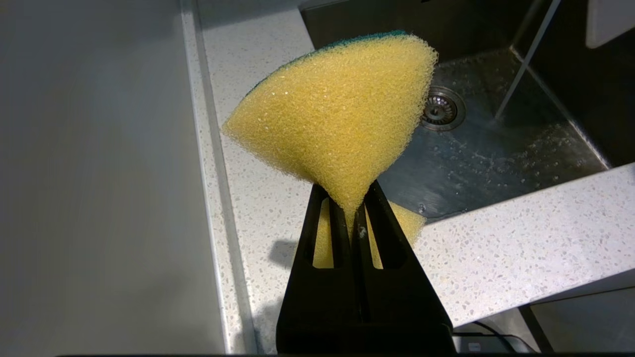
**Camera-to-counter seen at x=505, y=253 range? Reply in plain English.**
Relative to the camera, the counter seen at x=505, y=253 sits at a depth of 0.319 metres.

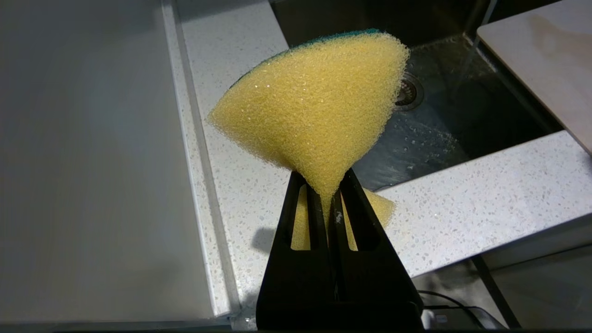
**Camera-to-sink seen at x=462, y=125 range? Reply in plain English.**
Relative to the camera, the sink seen at x=462, y=125 sits at a depth of 0.639 metres.

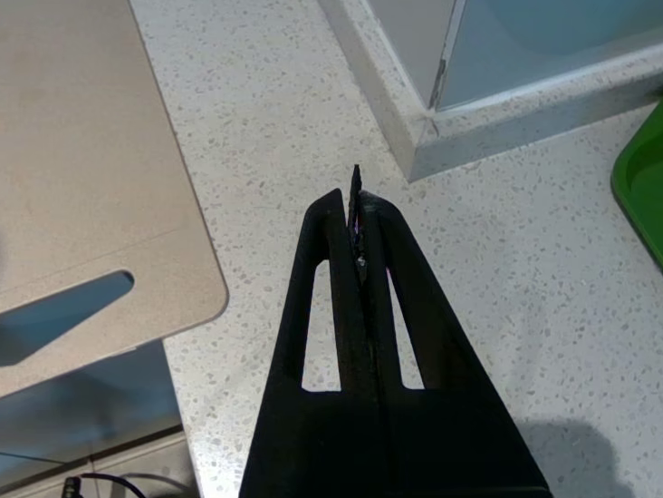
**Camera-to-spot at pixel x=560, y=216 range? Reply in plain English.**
Relative to the camera, the spot at pixel x=560, y=216 sits at a depth of 0.364 metres.

